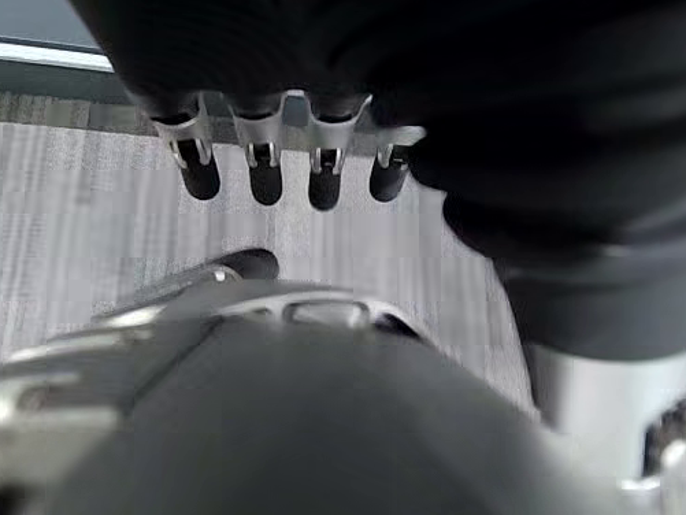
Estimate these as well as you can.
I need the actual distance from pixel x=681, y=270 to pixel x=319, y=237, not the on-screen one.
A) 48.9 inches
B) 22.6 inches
B)
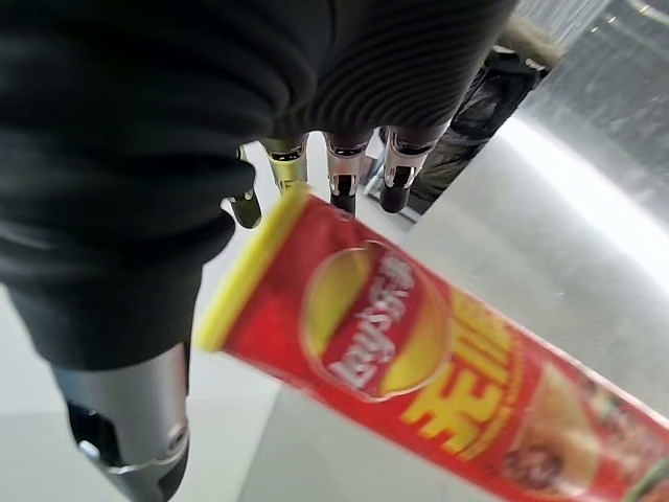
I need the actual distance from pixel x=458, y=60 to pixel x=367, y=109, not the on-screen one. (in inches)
0.8 inches
